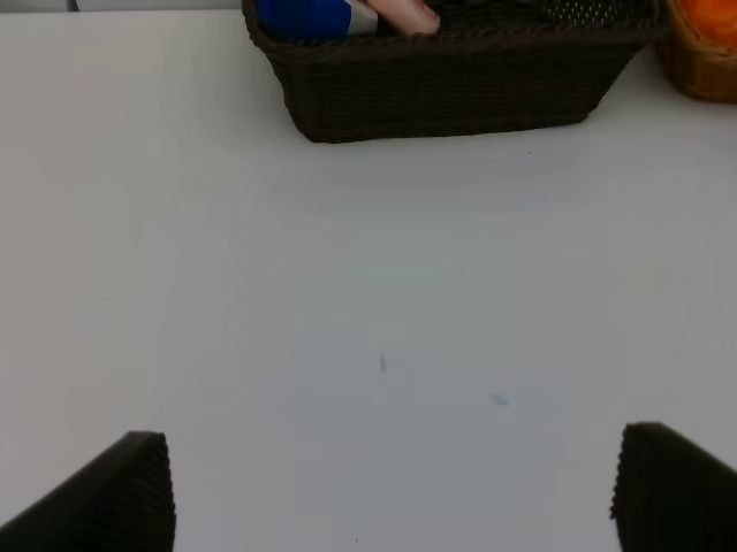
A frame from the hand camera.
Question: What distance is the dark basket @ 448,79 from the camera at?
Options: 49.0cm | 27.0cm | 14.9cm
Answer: 49.0cm

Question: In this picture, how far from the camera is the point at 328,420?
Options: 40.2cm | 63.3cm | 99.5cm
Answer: 40.2cm

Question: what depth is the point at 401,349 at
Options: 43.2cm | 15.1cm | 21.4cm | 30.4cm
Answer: 43.2cm

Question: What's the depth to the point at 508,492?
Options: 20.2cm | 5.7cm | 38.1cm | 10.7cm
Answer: 38.1cm

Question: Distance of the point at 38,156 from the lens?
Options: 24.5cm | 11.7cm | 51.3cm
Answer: 51.3cm

